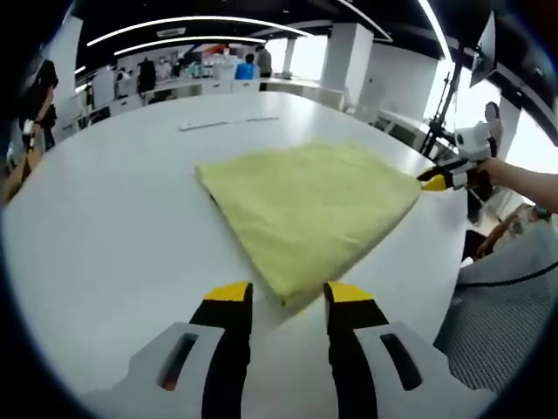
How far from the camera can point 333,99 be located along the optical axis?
2.965 metres

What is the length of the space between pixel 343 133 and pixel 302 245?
446 mm

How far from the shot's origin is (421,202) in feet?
0.939

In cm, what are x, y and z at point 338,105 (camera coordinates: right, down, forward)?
(98.8, -193.6, 308.3)

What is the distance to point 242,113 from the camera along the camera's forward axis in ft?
1.662

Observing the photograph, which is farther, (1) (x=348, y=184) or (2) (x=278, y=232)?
(1) (x=348, y=184)

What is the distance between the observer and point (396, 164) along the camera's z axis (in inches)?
15.72

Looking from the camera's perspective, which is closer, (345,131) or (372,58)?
(345,131)

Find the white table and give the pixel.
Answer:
(105,227)

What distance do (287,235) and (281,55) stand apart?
21.049 ft

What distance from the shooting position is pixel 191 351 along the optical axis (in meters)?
0.045

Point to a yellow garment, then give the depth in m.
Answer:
(309,205), 0.222 m

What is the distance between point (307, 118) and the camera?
56.4 centimetres

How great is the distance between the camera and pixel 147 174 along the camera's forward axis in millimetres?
230

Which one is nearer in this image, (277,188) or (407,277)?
(407,277)

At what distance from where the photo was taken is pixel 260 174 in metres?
0.257

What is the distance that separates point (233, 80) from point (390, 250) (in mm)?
2479

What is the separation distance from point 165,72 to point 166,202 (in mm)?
5990

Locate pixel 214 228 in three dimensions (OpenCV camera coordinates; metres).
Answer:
(-0.076, 0.023, 0.183)
